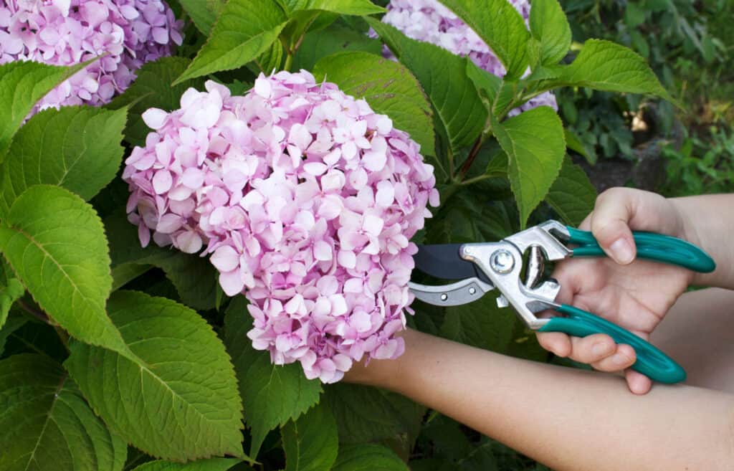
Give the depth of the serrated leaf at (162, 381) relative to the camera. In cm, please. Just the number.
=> 75.6
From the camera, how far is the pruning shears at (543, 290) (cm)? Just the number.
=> 86.1
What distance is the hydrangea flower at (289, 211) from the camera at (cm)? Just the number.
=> 72.9
